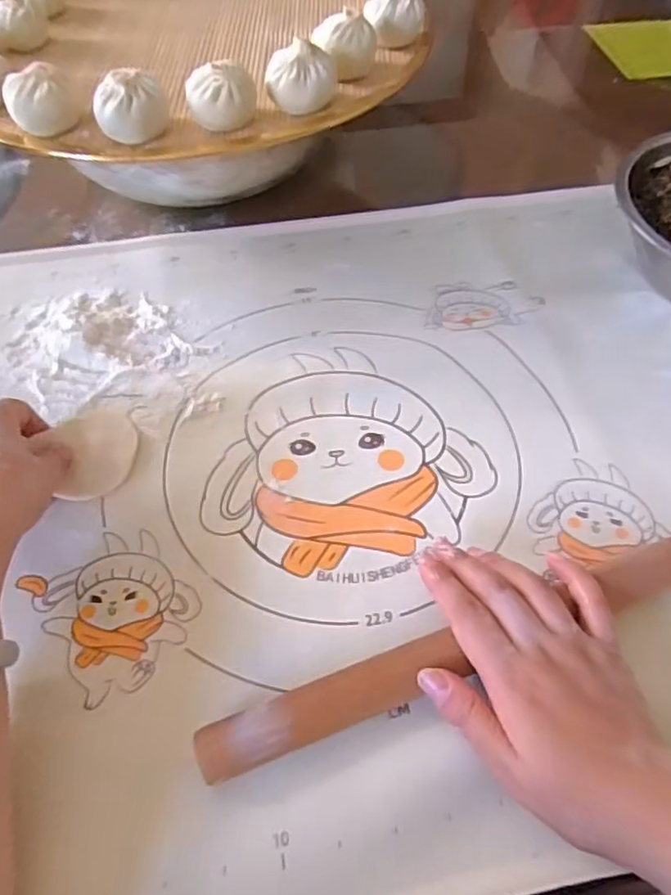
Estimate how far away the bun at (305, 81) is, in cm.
41.7
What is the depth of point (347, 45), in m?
0.43
